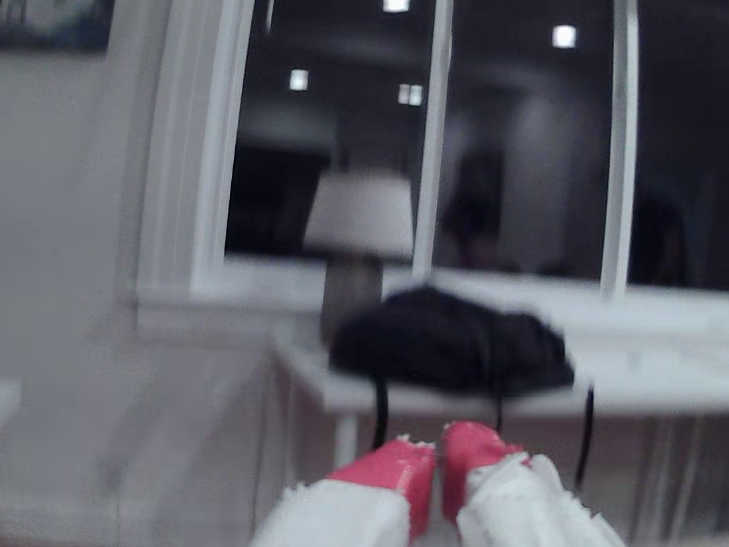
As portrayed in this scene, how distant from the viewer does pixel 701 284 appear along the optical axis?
2.050 metres

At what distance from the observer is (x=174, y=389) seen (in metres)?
1.648

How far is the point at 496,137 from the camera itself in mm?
1874

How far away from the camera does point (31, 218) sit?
1551 mm

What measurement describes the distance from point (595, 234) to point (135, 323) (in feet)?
3.609

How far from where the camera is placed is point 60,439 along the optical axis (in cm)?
159.6

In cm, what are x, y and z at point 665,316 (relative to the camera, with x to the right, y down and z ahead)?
(76.8, 10.8, 199.9)

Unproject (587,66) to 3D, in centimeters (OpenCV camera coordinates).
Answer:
(54.9, -51.5, 192.6)

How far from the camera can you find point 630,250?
1.984 metres

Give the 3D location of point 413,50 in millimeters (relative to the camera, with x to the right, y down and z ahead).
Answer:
(108, -500, 1797)

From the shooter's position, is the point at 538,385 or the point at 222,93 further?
the point at 222,93

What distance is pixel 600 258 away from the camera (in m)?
1.967

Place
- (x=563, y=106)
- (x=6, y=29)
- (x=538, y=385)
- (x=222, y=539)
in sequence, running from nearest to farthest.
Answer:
(x=538, y=385) → (x=6, y=29) → (x=222, y=539) → (x=563, y=106)

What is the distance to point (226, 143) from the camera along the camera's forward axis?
1646 mm

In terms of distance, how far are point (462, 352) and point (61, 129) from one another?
3.015 ft

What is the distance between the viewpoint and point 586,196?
1.945 meters

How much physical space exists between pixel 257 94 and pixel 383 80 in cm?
28.2

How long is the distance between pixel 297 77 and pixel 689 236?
1.090m

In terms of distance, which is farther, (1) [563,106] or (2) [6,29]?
(1) [563,106]

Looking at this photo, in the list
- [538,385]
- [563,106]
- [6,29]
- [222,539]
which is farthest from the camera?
[563,106]

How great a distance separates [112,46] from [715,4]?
62.91 inches

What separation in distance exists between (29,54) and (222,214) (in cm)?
54.1

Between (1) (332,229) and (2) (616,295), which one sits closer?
(1) (332,229)
